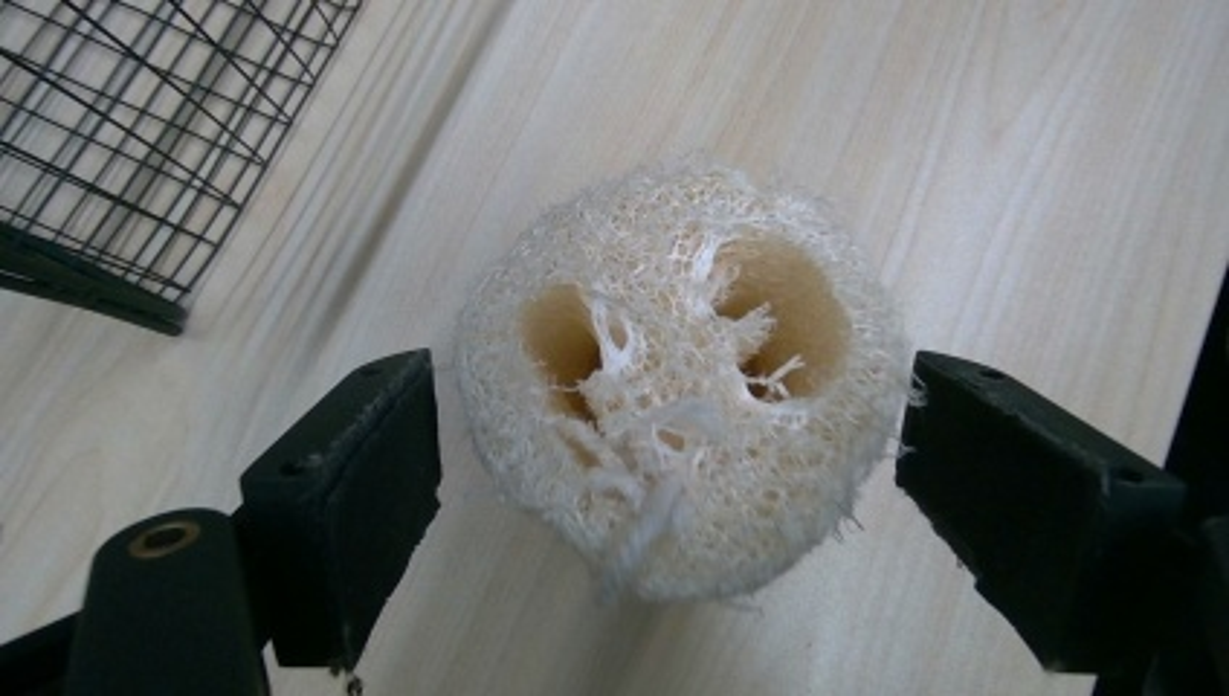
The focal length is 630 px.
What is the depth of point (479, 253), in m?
0.17
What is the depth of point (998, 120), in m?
0.17
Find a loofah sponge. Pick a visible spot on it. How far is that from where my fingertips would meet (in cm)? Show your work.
Where the fingertips would meet: at (668, 390), depth ≈ 11.4 cm
Loofah sponge: at (682, 387), depth ≈ 8.3 cm
Forward = object depth − fingertip depth = 8.3 − 11.4 = -3.1 cm
Right of the fingertips ≈ -0.1 cm
Down from the fingertips ≈ -0.2 cm
Distance = √(forward² + right² + down²) = √((-3.1)² + (-0.1)² + (-0.2)²) = 3.1 cm
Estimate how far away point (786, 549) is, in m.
0.08
